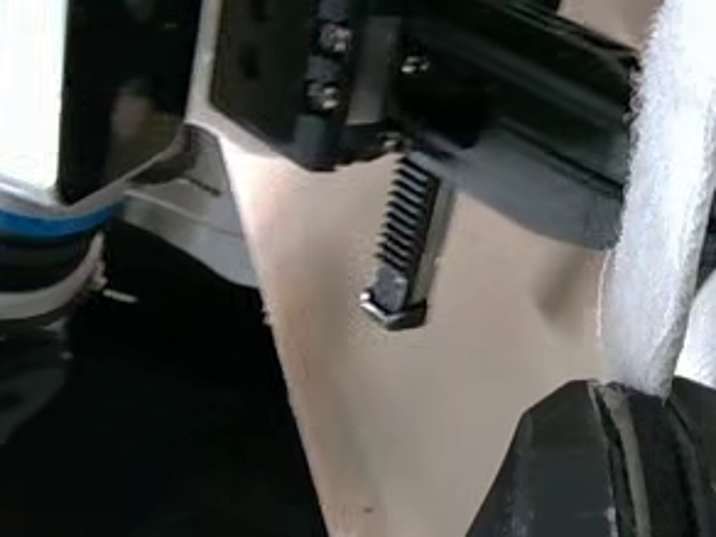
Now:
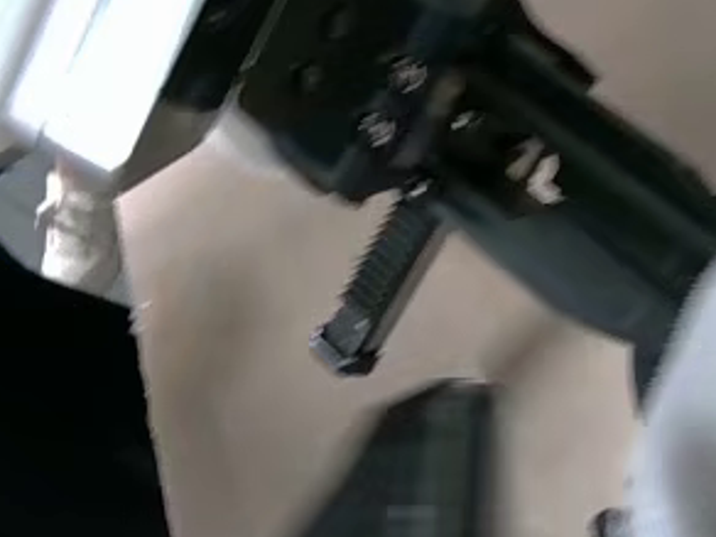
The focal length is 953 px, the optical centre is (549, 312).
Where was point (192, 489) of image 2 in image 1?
[328, 457]
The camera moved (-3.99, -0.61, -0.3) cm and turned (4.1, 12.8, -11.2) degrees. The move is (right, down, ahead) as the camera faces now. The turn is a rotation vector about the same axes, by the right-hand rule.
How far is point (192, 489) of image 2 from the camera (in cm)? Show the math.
In image 1: (328, 457)
Lens distortion: small
Corrected for the turn = (328, 457) rotated by (-4.1, -12.8, 11.2) degrees = (49, 470)
Parallax in x = 49 − 192 = -143 px
Pixels from centre = 49 − 549 = -500 px
Depth = (focal length × move right − pixels from centre × move ahead) ÷ parallax = (953 × (-3.99) − (-500) × (-0.3)) ÷ (-143) = (-3802.47 − 150) ÷ (-143) = -3952.47 ÷ (-143) = 27.6 cm
